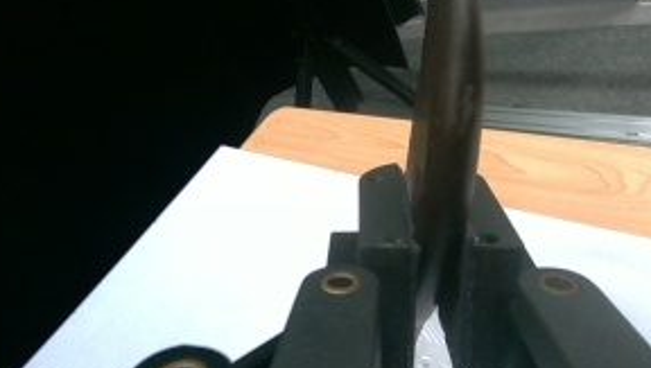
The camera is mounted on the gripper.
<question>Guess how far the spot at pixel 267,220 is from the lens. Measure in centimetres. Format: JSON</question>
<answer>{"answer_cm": 49.8}</answer>
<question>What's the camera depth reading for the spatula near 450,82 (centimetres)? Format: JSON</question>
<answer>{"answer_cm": 7.3}</answer>
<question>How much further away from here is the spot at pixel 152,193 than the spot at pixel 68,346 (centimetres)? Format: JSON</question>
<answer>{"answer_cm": 66.6}</answer>
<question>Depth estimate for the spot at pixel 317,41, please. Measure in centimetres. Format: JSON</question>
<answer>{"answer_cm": 148.5}</answer>
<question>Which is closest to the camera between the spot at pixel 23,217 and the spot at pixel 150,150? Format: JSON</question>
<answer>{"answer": "spot at pixel 23,217"}</answer>
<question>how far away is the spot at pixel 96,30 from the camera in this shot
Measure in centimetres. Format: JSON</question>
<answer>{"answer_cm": 103.5}</answer>
